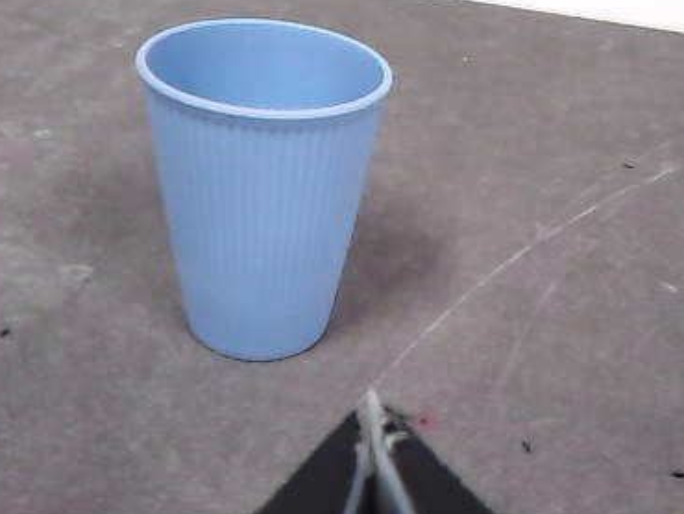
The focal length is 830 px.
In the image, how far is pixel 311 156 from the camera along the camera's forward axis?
0.261 metres

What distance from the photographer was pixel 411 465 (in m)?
0.107

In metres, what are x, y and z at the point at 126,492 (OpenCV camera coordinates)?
(-0.066, 0.073, 0.258)

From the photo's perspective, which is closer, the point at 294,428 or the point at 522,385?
the point at 294,428

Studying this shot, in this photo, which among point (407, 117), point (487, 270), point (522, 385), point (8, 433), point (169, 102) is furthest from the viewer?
point (407, 117)

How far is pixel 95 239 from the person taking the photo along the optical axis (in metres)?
0.370

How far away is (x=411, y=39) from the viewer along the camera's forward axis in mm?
624

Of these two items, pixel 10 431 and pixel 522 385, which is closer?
pixel 10 431

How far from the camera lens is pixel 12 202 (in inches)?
15.26

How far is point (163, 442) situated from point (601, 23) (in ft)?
1.864

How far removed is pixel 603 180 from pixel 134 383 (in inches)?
11.29

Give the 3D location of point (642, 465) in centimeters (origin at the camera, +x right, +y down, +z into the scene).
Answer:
(10.4, 7.2, 28.4)

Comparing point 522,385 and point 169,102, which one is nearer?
point 169,102

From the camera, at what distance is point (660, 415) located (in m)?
0.306

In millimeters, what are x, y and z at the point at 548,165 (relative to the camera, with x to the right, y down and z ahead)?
(117, -52, 471)

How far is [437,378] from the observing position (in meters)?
0.314

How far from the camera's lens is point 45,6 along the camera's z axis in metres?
0.605

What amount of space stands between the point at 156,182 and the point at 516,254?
18.0 cm

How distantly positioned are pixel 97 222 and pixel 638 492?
253mm

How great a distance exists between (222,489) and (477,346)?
12.0cm

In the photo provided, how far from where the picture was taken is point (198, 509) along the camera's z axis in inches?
10.06

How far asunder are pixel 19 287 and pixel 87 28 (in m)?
0.298

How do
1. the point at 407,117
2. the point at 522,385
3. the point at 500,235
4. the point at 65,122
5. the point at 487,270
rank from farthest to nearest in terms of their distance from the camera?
1. the point at 407,117
2. the point at 65,122
3. the point at 500,235
4. the point at 487,270
5. the point at 522,385
